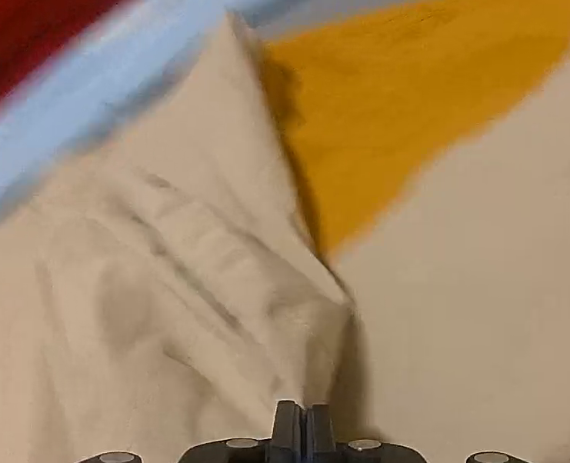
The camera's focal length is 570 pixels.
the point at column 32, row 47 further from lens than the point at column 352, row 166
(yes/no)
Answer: yes
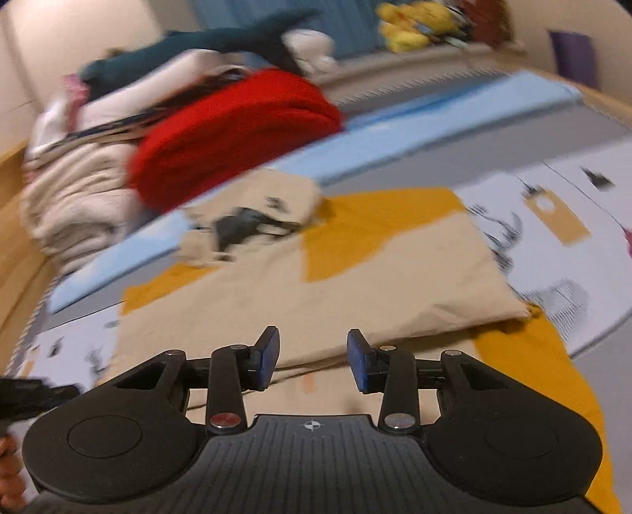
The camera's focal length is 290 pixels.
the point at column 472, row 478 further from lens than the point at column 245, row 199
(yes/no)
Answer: no
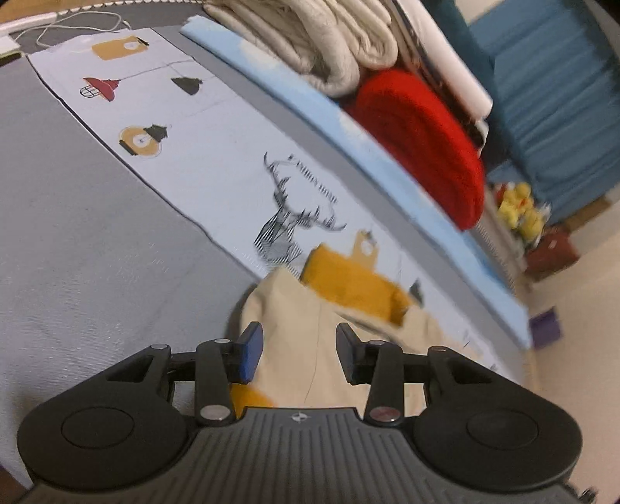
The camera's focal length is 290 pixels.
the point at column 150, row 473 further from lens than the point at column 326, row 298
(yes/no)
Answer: no
